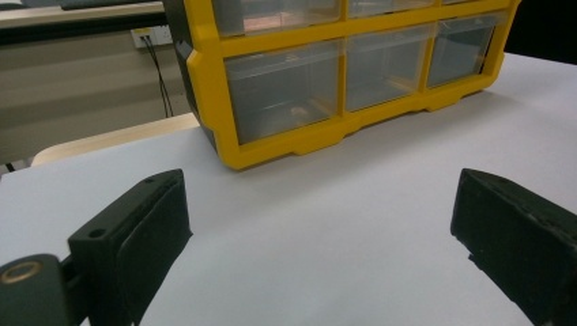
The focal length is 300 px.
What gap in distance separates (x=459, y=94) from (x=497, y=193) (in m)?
0.358

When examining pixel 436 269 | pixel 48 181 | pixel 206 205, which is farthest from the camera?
pixel 48 181

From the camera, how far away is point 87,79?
1305 mm

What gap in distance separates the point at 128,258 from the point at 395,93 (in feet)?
1.116

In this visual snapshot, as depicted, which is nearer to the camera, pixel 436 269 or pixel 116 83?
pixel 436 269

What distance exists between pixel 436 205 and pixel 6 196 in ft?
1.264

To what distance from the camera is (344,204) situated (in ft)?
0.799

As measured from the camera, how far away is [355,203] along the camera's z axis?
244mm

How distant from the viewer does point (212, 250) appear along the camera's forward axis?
0.694ft

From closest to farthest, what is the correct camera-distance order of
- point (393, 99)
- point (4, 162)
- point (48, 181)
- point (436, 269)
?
point (436, 269) < point (48, 181) < point (393, 99) < point (4, 162)

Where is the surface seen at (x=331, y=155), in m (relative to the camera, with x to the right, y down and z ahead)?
(0.043, -0.008, 0.302)

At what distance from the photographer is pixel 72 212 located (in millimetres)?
251

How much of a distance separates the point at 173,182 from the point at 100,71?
1525 millimetres

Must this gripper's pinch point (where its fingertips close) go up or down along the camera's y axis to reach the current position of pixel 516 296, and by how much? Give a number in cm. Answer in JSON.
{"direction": "down", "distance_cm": 2.6}

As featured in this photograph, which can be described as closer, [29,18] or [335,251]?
[335,251]

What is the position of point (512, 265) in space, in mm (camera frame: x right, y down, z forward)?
(56, 26, 73)

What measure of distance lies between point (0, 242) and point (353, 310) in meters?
0.268

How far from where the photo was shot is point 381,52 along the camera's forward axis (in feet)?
1.027

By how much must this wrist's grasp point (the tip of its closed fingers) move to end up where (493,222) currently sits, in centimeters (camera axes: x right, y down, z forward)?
(4.5, 0.8, -3.5)

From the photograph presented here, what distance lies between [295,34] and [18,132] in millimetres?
1584

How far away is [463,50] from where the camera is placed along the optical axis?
0.371 metres

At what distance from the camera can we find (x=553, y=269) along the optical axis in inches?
2.47

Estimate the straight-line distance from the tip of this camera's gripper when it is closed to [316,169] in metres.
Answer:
0.172

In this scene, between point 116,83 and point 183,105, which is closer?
point 116,83

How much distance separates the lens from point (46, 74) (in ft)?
4.055

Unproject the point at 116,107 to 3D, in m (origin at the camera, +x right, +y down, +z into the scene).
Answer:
(-0.826, -0.265, 1.408)

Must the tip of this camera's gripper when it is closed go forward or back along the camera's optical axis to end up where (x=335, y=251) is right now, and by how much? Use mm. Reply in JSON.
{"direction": "forward", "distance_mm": 92}
